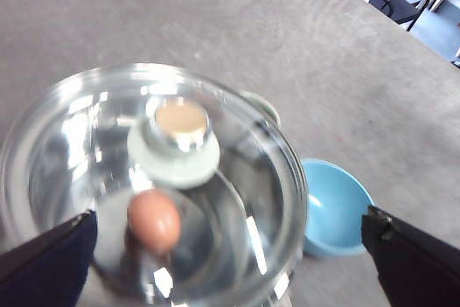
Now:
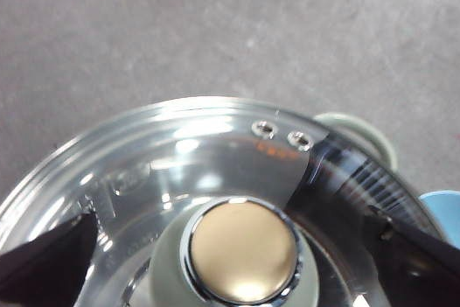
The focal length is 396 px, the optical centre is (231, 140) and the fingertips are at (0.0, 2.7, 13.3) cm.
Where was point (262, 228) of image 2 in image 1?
[191, 115]
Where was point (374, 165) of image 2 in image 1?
[265, 120]
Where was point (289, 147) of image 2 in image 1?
[213, 98]
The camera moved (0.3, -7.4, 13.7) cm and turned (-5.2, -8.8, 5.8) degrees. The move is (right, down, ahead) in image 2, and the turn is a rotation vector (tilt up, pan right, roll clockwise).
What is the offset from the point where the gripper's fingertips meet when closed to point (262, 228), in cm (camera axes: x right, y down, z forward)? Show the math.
Same point in image 1: (191, 115)
Lens distortion: small
Without the rotation = (191, 115) rotated by (5.2, 8.8, -5.8) degrees = (248, 80)
Disparity in y = 80 − 228 = -148 px
Pixels from centre = 80 − 140 = -60 px
Depth = (focal length × move down − pixels from centre × move ahead) ÷ disparity = (396 × (-7.4) − (-60) × 13.7) ÷ (-148) = (-2930.4 − (-822)) ÷ (-148) = -2108.4 ÷ (-148) = 14.2 cm
Right of the camera = (x − centre x) × depth ÷ focal length = (262 − 231) × 14.2 ÷ 396 = 1.1 cm
Down from the camera = (y − centre y) × depth ÷ focal length = (228 − 140) × 14.2 ÷ 396 = 3.2 cm
Offset = (right, down, depth) − fingertips = (1.1, 3.2, 14.2) − (0.0, 2.7, 13.3) = (1.1, 0.5, 0.9) cm
Would closing now pinch that exact spot? maybe
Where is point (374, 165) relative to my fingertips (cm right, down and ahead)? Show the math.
Same point in image 1: (265, 120)
Lens distortion: small
Without the rotation = (265, 120) rotated by (5.2, 8.8, -5.8) degrees = (324, 76)
Disparity in y = 76 − 165 = -89 px
Pixels from centre = 76 − 140 = -64 px
Depth = (focal length × move down − pixels from centre × move ahead) ÷ disparity = (396 × (-7.4) − (-64) × 13.7) ÷ (-89) = (-2930.4 − (-876.8)) ÷ (-89) = -2053.6 ÷ (-89) = 23.1 cm
Right of the camera = (x − centre x) × depth ÷ focal length = (374 − 231) × 23.1 ÷ 396 = 8.3 cm
Down from the camera = (y − centre y) × depth ÷ focal length = (165 − 140) × 23.1 ÷ 396 = 1.5 cm
Offset = (right, down, depth) − fingertips = (8.3, 1.5, 23.1) − (0.0, 2.7, 13.3) = (8.3, -1.2, 9.8) cm
Would closing now pinch that exact spot? no
